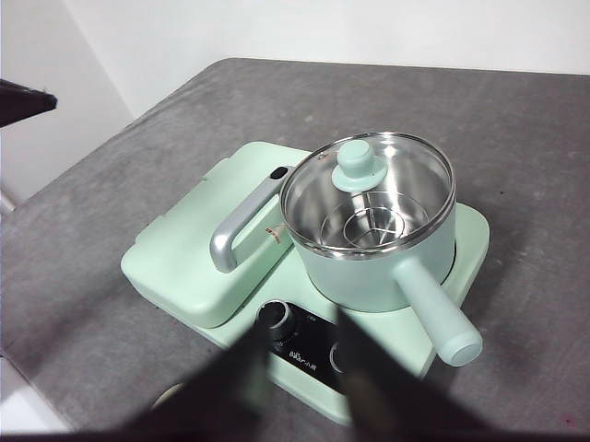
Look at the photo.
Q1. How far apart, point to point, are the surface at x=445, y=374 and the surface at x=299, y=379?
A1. 13.7cm

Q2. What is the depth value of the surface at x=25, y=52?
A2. 126.2cm

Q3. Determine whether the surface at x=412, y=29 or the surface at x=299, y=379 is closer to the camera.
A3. the surface at x=299, y=379

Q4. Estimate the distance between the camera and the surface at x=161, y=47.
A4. 123.0cm

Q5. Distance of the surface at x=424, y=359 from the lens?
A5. 34.3cm

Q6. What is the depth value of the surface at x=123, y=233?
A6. 66.7cm

